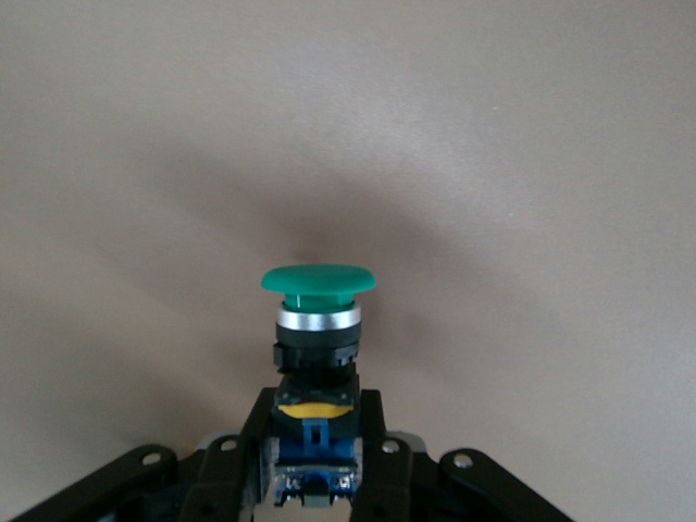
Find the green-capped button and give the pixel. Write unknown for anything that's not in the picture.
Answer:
(318, 315)
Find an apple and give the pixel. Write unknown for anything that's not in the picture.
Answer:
unknown
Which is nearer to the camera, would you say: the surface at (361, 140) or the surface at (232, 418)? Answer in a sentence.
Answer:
The surface at (361, 140) is closer.
